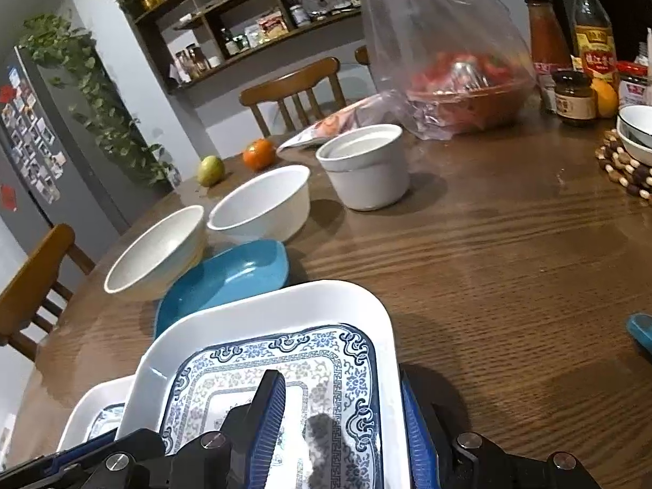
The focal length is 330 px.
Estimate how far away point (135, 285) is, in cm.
26.2
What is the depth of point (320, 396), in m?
0.136
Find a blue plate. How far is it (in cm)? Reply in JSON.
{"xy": [244, 271], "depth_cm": 30.0}
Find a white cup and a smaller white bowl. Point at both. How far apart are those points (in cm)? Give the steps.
White cup: at (363, 162), depth: about 26.3 cm
Smaller white bowl: at (160, 264), depth: about 26.3 cm
Difference in the image plane: about 19.7 cm
Depth difference = 26.3 - 26.3 = 0.0 cm
Total distance = sqrt(difference in the image plane^2 + depth difference^2) = sqrt(19.7^2 + 0.0^2) = 19.7 cm
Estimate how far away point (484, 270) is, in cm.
20.3
